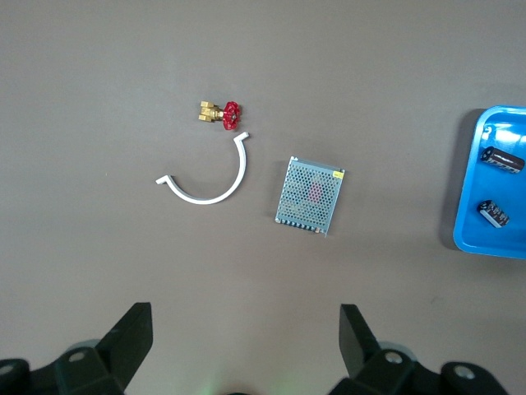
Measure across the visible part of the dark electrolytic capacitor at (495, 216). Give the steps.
True size ~ 5.2 cm
Edge pixels: (482, 203), (504, 225)
Size in pixels = sqrt((504 - 482)**2 + (225 - 203)**2) = 31 px
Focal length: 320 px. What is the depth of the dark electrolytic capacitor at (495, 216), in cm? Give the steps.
Depth = focal length * true size / size in pixels = 320 * 5.2 / 31 = 53.7 cm
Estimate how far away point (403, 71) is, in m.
0.57
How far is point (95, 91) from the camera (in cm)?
61.4
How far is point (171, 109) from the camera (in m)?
0.61
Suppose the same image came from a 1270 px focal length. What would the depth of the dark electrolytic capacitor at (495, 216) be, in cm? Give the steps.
Depth = focal length * true size / size in pixels = 1270 * 5.2 / 31 = 213.0 cm
